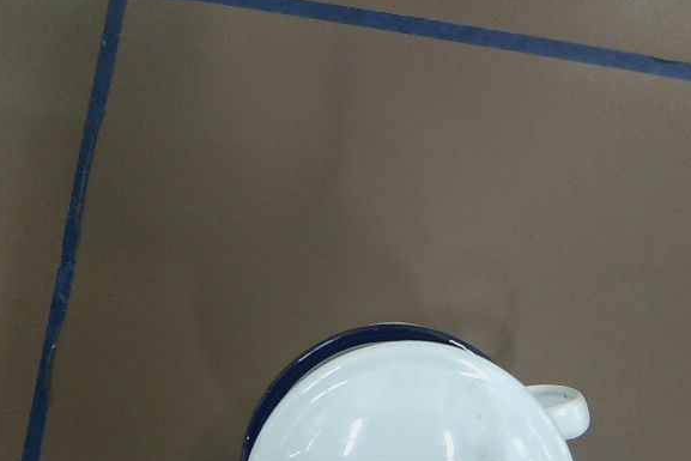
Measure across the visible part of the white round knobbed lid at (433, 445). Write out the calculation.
Actual size ≈ 9.6 cm
Edge pixels: (253, 445), (565, 445)
Size in the image = 565 − 253 = 312 px
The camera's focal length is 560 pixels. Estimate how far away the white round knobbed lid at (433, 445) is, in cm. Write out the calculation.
Distance = focal length × actual size / size in the image = 560 × 9.6 / 312 = 17.2 cm
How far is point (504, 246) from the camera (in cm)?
29.6
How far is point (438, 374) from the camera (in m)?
0.166
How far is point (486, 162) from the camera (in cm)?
29.7
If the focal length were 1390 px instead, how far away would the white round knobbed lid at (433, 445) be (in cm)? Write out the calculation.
Distance = focal length × actual size / size in the image = 1390 × 9.6 / 312 = 42.8 cm
